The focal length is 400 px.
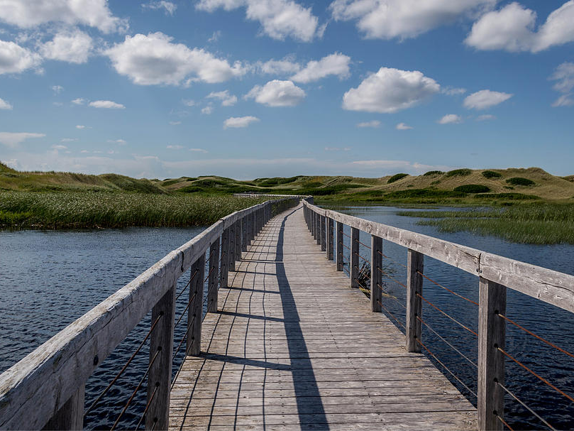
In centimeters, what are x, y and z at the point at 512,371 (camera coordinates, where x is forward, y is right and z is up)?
(596, 330, -228)

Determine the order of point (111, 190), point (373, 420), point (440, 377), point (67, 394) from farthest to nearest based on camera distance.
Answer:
point (111, 190) > point (440, 377) > point (373, 420) > point (67, 394)

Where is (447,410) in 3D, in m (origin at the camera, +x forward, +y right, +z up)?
(2.96, 1.17, -1.42)

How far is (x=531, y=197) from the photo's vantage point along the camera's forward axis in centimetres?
5788

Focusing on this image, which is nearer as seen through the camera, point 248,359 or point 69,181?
point 248,359

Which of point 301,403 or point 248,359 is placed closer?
point 301,403

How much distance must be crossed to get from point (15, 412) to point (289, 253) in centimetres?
999

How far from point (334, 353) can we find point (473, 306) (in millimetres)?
6280

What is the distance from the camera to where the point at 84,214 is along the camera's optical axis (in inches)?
835

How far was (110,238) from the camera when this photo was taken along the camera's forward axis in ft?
58.1

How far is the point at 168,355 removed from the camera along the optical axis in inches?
103

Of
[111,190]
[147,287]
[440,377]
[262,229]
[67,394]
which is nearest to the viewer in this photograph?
[67,394]

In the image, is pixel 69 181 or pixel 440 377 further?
pixel 69 181

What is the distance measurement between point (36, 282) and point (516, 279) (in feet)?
36.1

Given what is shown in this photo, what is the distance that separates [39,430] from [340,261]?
7444mm

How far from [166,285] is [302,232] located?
1395cm

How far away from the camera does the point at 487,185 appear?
7205 centimetres

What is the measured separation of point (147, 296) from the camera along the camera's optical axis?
2052mm

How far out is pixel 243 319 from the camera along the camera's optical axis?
201 inches

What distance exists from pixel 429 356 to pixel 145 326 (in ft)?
16.2

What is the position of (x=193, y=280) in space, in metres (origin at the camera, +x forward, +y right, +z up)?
(3.88, -0.90, -0.63)

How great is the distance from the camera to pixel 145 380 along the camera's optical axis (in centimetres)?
550

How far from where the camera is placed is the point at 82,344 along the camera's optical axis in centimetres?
130
